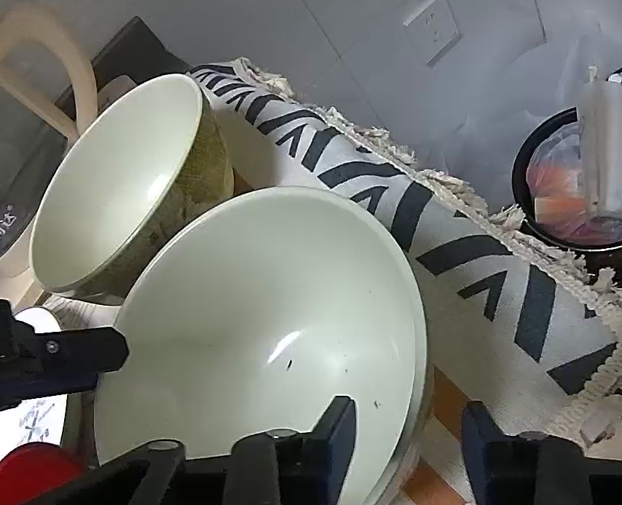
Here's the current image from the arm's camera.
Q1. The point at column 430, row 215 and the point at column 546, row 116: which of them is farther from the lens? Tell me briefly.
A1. The point at column 546, row 116 sits farther back.

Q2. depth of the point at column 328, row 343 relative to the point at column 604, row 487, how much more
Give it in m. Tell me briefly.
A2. The point at column 328, row 343 is farther by 0.180 m.

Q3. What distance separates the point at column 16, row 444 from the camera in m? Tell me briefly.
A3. That's 0.362 m.

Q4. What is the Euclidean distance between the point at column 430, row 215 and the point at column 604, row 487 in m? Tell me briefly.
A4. I get 0.200 m.

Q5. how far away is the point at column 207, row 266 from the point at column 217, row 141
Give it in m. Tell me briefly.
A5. Best guess: 0.085 m.

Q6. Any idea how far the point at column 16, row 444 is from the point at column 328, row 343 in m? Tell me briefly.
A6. Somewhere around 0.286 m.

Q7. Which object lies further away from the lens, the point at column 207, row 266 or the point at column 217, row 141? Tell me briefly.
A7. the point at column 217, row 141

